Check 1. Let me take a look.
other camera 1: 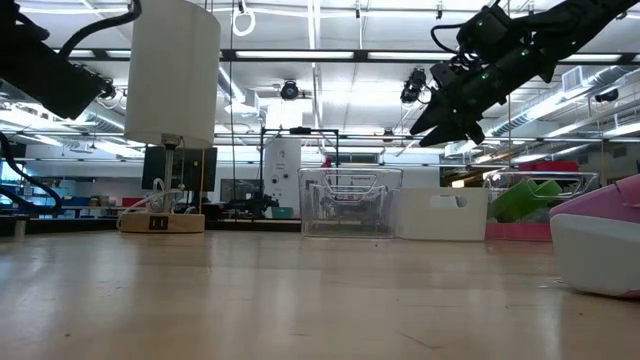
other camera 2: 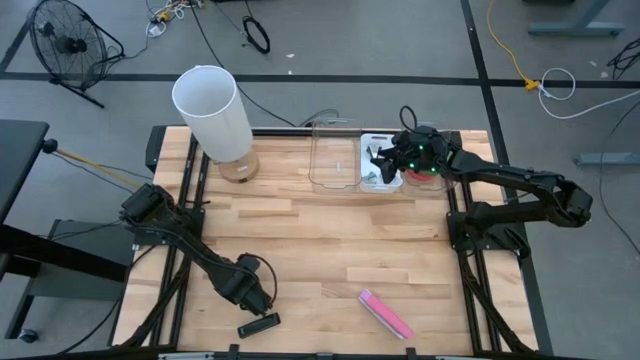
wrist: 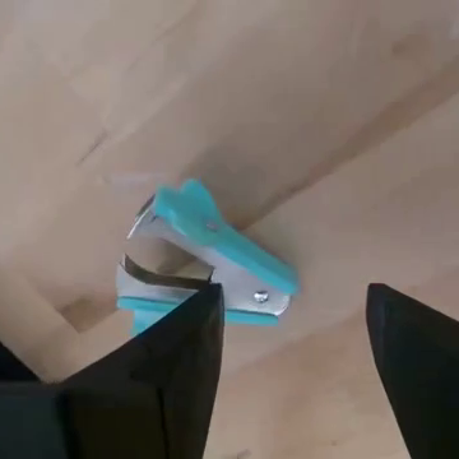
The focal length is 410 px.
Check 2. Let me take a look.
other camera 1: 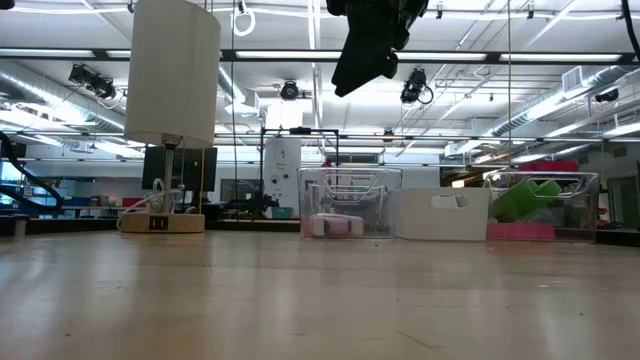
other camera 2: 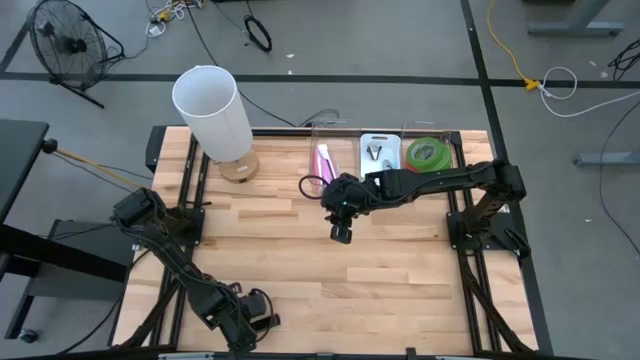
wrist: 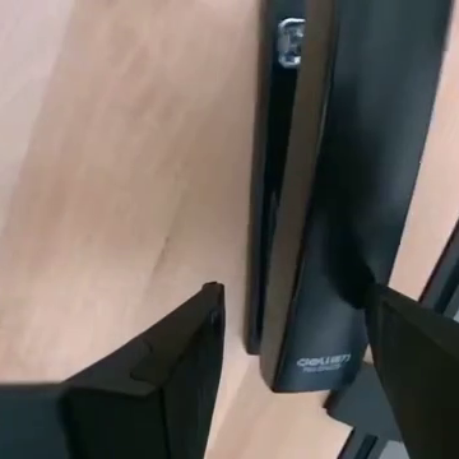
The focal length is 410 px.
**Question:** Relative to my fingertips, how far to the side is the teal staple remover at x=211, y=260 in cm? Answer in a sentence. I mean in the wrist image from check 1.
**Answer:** To be in line with the teal staple remover at x=211, y=260, the fingertips should slide 2.6 cm to the left.

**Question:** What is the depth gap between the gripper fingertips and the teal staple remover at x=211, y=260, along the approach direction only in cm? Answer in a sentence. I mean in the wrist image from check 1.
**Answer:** Only counting the approach direction, the teal staple remover at x=211, y=260 is forward of the fingertip plane by 2.1 cm.

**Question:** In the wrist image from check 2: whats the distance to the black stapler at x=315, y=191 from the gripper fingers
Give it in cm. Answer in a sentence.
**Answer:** The separation between the fingertips and the black stapler at x=315, y=191 measures 3.2 cm.

